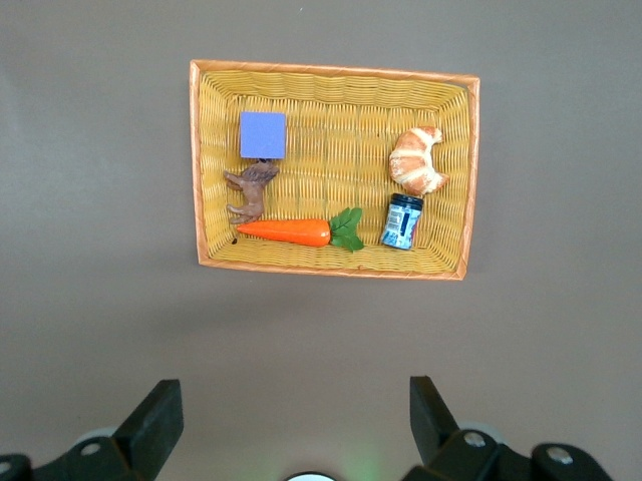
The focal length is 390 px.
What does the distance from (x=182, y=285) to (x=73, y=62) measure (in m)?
0.368

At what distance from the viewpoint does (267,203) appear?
60.2cm

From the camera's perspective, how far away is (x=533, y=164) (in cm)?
59.5

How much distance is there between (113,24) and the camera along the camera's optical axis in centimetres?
56.0

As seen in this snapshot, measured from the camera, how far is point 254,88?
550 millimetres

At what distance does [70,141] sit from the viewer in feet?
1.924

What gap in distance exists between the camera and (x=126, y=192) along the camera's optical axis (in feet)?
1.966

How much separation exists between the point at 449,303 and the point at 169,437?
21.97 inches

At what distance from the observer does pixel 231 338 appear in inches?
25.04

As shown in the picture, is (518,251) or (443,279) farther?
(518,251)

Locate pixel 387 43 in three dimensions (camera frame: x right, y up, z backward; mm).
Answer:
(95, 292, -566)

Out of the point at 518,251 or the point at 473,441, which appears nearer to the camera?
the point at 473,441

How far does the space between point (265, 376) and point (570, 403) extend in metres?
0.522

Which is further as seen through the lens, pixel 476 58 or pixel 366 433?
pixel 366 433

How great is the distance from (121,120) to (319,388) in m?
0.527

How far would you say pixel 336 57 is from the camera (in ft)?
1.867

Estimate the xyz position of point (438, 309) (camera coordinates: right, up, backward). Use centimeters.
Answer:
(18.8, -10.9, -63.0)

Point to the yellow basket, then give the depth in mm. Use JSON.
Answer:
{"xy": [206, 161], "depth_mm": 545}
